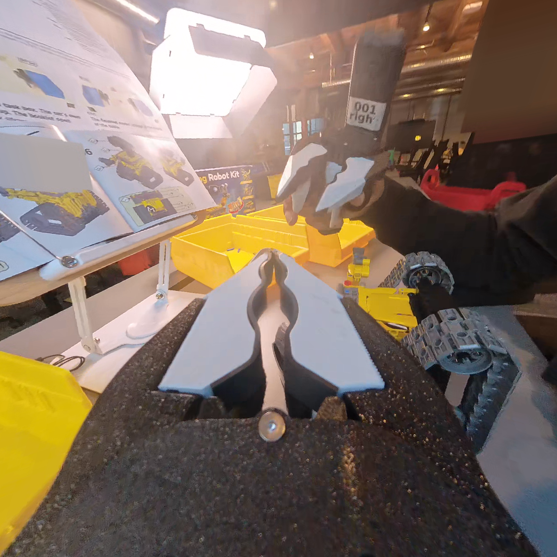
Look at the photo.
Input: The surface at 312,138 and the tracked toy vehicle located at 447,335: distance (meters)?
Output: Around 0.231 m, point to point.
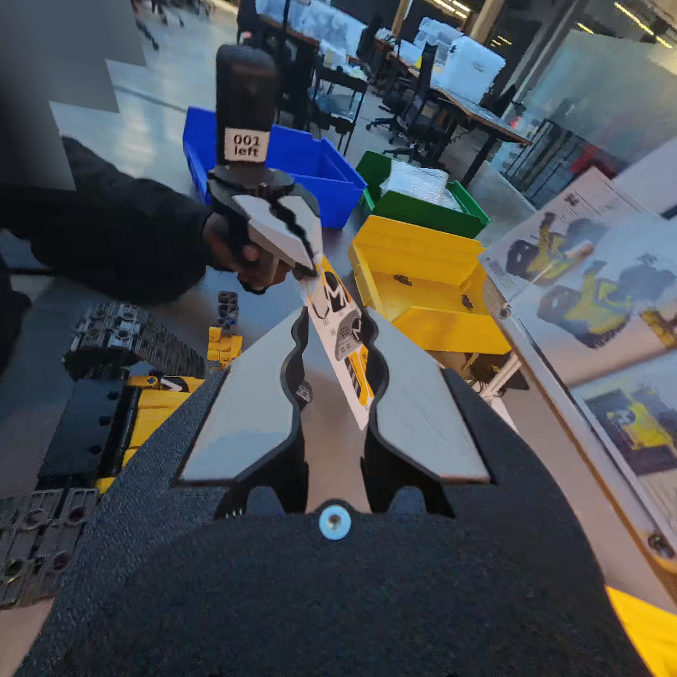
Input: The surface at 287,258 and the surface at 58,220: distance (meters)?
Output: Around 0.273 m, point to point.
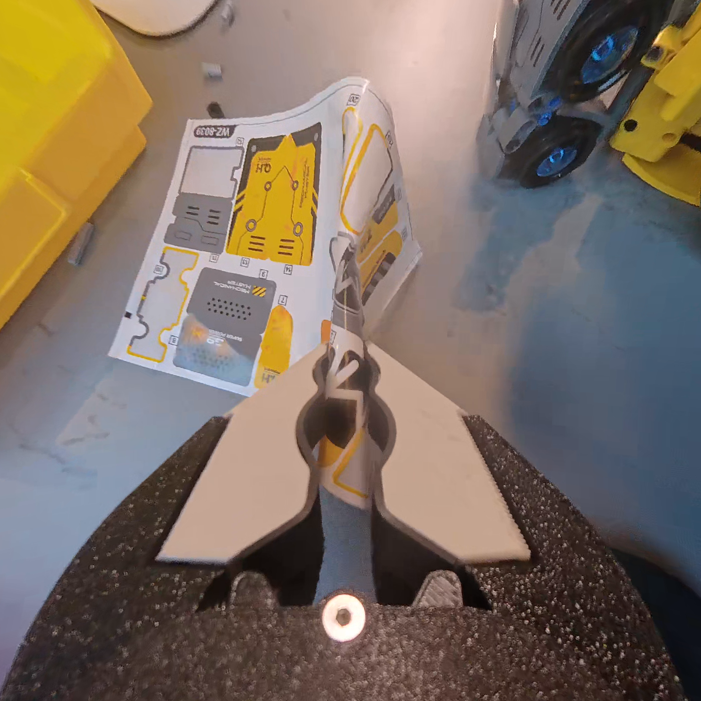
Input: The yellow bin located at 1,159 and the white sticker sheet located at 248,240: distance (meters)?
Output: Around 0.095 m, point to point.
